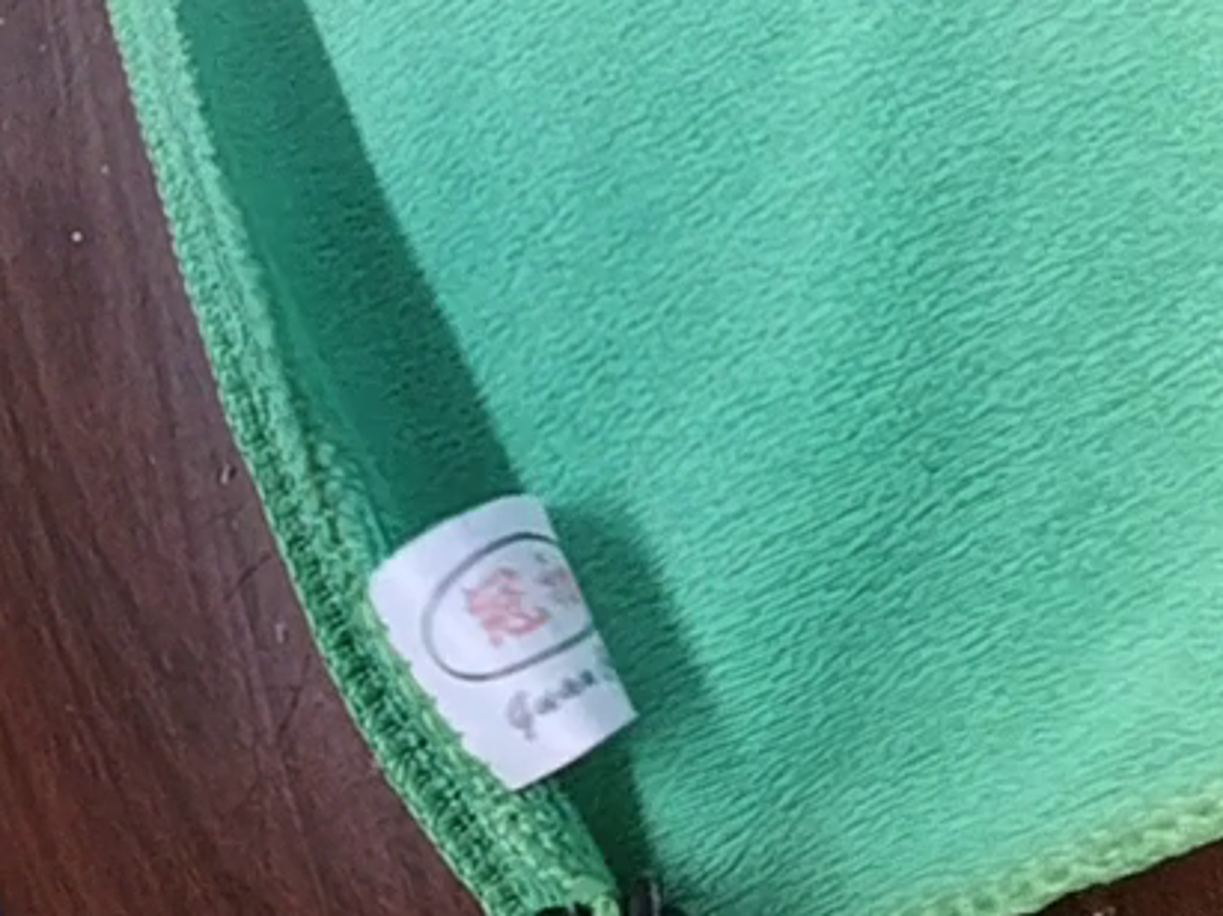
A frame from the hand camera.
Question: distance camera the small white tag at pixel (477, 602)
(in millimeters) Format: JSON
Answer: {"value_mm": 100}

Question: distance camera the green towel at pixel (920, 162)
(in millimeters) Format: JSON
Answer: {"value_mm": 99}

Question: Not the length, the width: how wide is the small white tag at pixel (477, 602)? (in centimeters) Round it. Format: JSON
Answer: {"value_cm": 2}

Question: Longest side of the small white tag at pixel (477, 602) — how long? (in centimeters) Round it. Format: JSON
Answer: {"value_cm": 3}

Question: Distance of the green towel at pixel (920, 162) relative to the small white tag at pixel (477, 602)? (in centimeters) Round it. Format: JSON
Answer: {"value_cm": 6}

